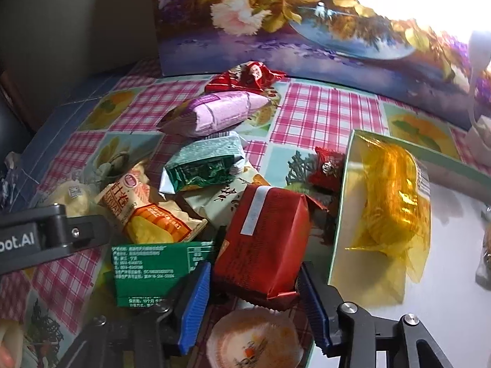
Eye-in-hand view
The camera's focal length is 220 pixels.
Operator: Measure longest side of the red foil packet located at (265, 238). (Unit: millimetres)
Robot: 63mm
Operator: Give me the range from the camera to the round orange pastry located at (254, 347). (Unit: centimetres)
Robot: 9.5cm
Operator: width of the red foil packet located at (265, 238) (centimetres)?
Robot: 4.5cm
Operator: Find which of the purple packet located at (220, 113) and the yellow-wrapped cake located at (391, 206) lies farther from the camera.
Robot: the purple packet
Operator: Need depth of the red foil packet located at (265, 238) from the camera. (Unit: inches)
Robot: 4.3in
